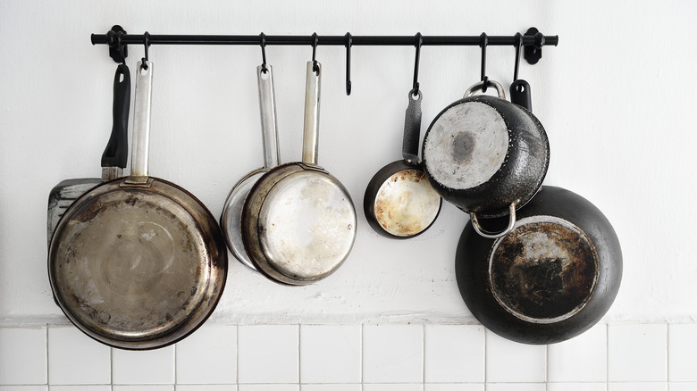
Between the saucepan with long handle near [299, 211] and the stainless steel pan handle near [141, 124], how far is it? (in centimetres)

27.8 centimeters.

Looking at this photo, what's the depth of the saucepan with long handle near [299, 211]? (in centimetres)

92.8 centimeters.

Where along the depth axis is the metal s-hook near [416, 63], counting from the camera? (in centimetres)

94.3 centimeters.

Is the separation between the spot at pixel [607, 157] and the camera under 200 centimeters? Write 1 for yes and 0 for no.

1

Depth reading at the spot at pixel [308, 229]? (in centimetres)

93.1 centimeters.

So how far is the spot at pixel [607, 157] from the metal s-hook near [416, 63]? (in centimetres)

38.1 centimeters.

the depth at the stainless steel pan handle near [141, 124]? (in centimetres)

90.8 centimeters.

